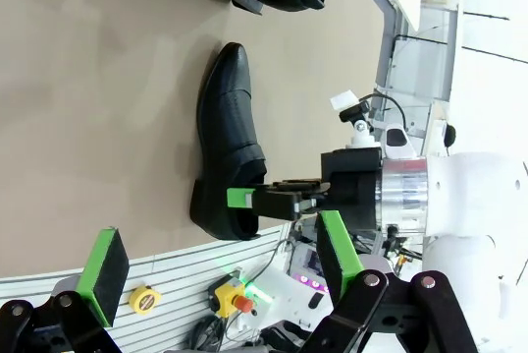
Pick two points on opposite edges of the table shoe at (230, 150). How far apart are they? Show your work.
Actual span ≈ 27.1 cm
Edges: (224, 238), (238, 43)
Span in the image = √((238 - 224)² + (238 - 43)²) = 196 px
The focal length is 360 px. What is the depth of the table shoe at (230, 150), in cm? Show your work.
Distance = focal length · actual span / span in the image = 360 · 27.1 / 196 = 49.8 cm
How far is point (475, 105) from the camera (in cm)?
303.8
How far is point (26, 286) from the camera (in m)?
0.480
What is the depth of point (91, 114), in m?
0.370
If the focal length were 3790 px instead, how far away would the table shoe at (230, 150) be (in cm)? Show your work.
Distance = focal length · actual span / span in the image = 3790 · 27.1 / 196 = 524.0 cm
